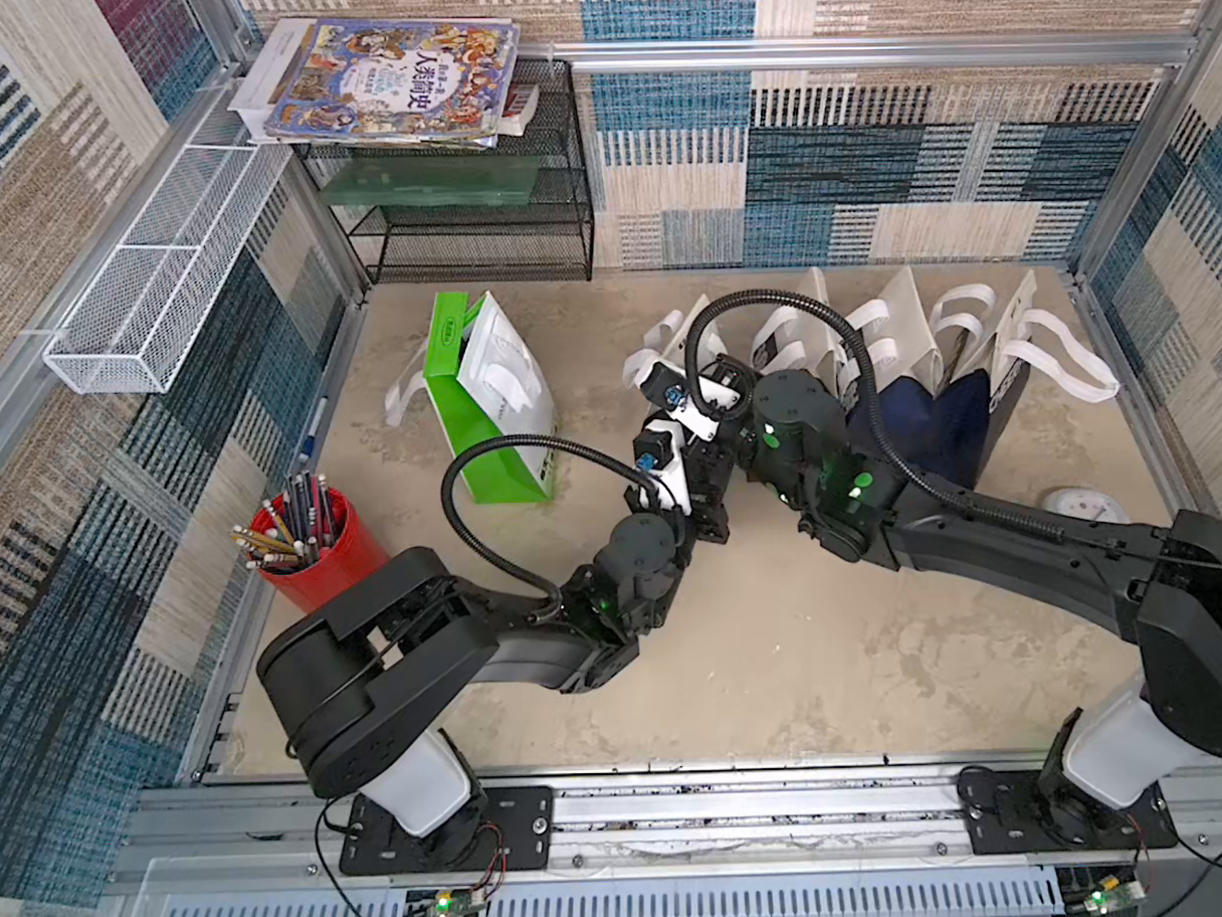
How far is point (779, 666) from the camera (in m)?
0.86
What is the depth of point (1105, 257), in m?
1.22
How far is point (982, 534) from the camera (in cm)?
53.6
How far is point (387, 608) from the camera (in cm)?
48.7
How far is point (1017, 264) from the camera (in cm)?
127.5
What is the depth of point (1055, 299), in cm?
121.3
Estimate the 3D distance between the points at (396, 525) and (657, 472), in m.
0.44
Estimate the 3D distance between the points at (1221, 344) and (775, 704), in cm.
71.3
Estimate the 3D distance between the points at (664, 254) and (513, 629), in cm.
79.8
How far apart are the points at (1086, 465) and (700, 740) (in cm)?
61.1
